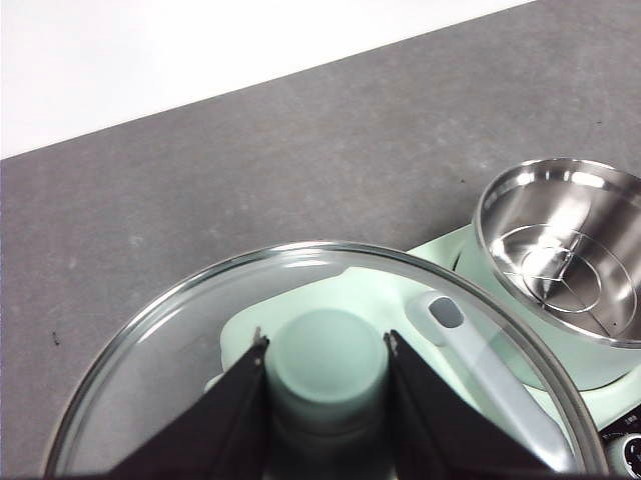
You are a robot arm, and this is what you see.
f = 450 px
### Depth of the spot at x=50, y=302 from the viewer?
Its depth is about 438 mm.

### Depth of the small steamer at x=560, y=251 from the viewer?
Its depth is about 375 mm.

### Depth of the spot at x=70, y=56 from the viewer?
Its depth is about 511 mm.

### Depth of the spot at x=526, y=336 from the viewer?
Its depth is about 165 mm.

